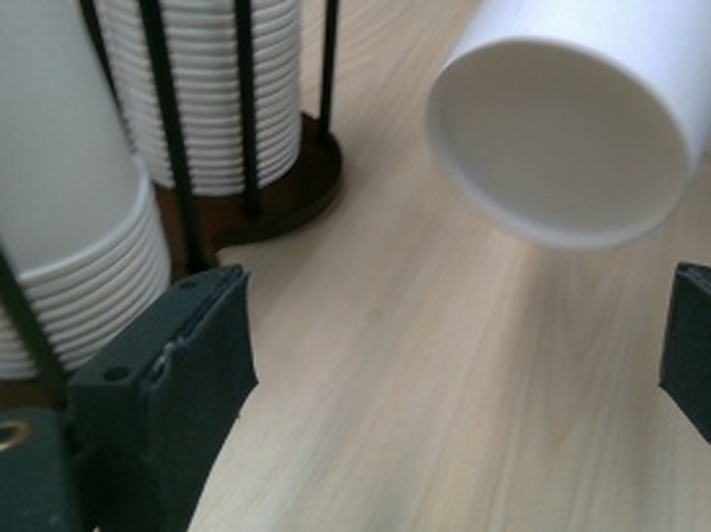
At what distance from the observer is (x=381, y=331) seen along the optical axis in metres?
0.222

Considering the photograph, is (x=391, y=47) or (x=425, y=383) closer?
(x=425, y=383)

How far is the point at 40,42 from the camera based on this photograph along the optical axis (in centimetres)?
13.3

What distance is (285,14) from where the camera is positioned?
0.212 meters

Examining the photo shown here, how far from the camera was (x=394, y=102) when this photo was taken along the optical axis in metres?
0.347

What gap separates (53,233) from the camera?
6.05 inches

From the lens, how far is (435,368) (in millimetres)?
211

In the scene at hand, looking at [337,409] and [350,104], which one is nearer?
[337,409]

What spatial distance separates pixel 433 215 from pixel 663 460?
0.473 ft

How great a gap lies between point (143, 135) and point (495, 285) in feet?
0.527

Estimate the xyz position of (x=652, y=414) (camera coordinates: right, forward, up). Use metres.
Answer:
(0.112, 0.203, -0.056)

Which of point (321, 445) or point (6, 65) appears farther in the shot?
point (321, 445)

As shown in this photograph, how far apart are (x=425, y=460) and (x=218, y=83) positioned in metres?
0.155

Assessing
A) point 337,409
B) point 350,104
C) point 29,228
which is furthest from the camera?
point 350,104

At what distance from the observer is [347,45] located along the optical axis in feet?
1.297

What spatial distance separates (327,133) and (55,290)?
6.17 inches

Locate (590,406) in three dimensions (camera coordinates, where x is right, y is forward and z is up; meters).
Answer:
(0.088, 0.204, -0.053)

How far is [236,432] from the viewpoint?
0.188 m

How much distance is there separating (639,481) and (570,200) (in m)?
0.122

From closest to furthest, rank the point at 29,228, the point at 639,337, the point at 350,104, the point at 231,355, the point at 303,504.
the point at 231,355, the point at 29,228, the point at 303,504, the point at 639,337, the point at 350,104

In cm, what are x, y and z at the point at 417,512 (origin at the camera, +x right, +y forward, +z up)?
(2.0, 17.3, -7.7)

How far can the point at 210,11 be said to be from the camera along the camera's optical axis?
19.4 centimetres

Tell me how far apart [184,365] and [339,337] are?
143mm
